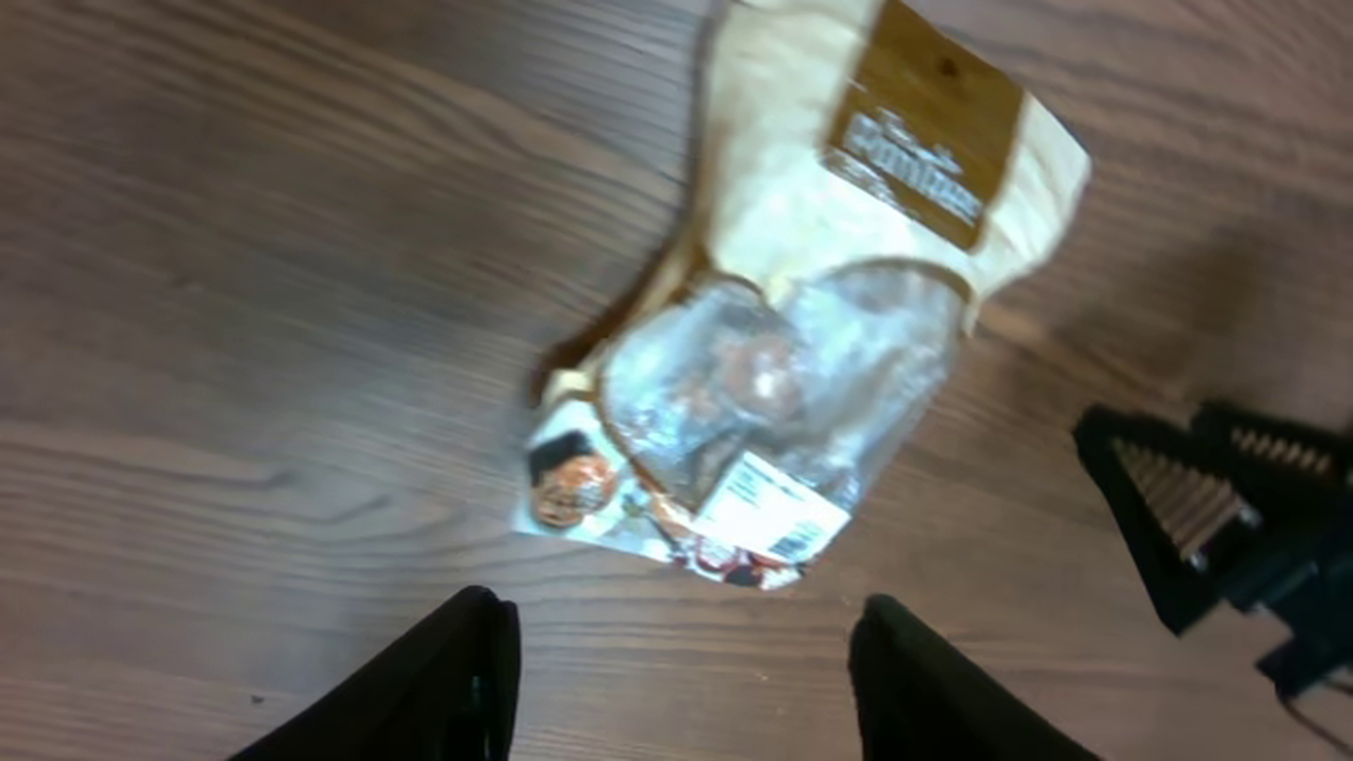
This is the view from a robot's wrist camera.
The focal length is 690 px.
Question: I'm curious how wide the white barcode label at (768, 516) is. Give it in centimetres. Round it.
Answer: 5 centimetres

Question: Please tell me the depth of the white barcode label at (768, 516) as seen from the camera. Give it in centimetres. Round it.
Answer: 27 centimetres

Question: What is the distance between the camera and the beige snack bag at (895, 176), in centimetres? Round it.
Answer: 22 centimetres

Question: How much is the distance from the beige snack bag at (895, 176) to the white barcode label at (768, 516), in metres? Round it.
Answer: 0.13 metres

